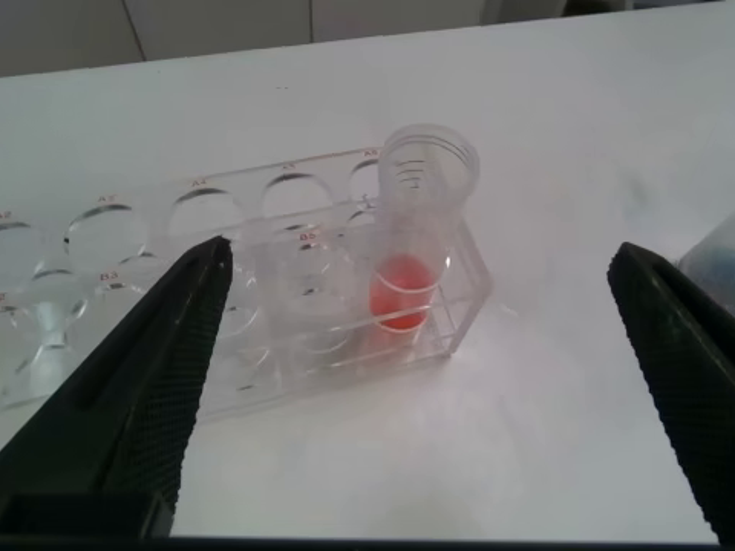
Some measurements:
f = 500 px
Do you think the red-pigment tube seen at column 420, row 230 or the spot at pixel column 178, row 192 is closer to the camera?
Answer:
red-pigment tube seen at column 420, row 230
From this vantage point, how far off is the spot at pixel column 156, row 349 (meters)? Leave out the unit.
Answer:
0.084
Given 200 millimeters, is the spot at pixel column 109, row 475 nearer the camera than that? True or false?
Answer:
true
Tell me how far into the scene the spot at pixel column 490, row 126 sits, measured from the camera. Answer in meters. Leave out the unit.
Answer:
0.329
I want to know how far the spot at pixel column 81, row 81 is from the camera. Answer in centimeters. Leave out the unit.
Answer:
32.1
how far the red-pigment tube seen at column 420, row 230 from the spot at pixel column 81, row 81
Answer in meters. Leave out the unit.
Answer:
0.278
